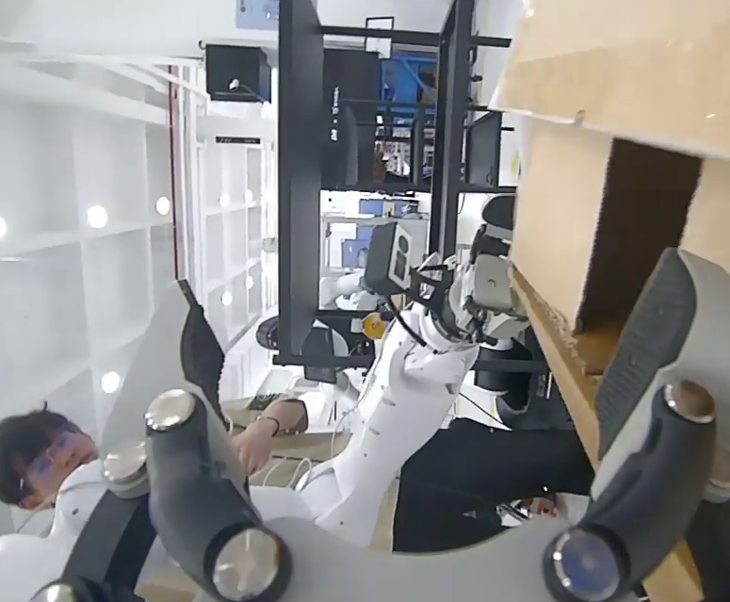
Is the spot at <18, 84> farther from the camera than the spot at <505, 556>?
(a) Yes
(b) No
(a)

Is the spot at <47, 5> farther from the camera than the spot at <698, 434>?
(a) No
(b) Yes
(b)

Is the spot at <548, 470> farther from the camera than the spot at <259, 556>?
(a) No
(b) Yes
(b)

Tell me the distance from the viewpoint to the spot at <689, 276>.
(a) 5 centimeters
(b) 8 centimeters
(b)

